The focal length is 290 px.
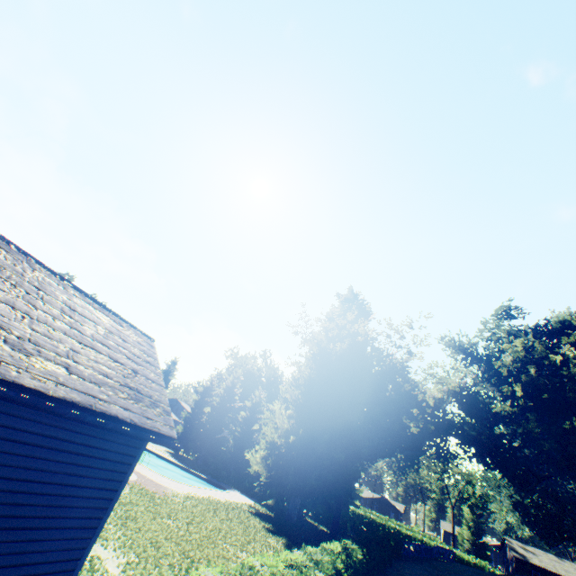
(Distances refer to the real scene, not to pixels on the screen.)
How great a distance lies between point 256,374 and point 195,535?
52935mm

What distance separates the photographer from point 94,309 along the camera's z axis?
25.3 ft

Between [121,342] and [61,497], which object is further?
[121,342]

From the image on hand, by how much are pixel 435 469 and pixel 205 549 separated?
73.5 m

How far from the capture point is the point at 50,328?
19.0ft

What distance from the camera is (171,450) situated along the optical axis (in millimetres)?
44250

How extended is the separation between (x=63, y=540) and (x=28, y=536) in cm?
72

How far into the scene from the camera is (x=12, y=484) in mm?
4645

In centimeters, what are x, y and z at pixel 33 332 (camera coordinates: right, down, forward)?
(-471, 83, 534)

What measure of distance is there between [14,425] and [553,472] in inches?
1864

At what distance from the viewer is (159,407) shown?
7465mm

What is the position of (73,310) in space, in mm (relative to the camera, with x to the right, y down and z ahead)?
(-5101, 524, 6844)

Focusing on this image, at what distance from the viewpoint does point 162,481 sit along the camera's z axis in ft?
67.7

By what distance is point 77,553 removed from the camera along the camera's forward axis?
5602 millimetres

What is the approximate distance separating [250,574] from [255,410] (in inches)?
1501

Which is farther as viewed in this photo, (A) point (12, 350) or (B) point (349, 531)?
(B) point (349, 531)

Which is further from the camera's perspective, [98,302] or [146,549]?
[146,549]

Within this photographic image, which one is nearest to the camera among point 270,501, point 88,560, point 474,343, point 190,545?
point 88,560

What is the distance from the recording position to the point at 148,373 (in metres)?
8.04

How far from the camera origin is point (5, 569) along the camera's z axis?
4.65 m

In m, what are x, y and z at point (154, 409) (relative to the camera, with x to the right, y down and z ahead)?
(-3.33, 3.04, 7.18)

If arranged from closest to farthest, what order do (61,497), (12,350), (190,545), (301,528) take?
(12,350) < (61,497) < (190,545) < (301,528)

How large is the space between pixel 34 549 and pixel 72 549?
77 cm
